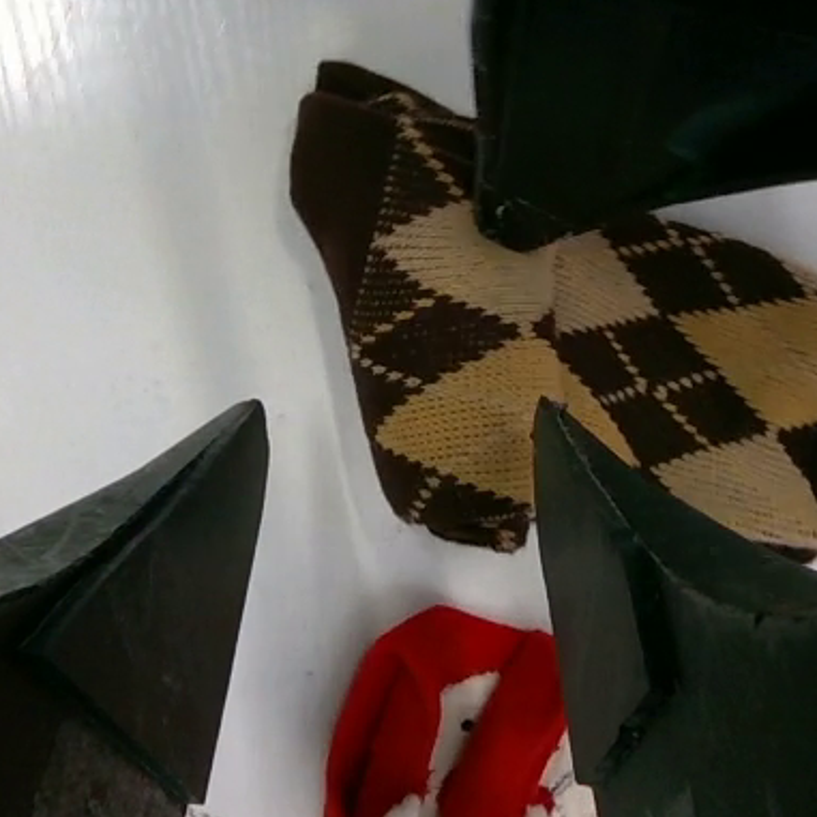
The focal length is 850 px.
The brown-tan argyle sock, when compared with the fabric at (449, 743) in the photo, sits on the right.
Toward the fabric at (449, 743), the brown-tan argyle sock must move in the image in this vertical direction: down.
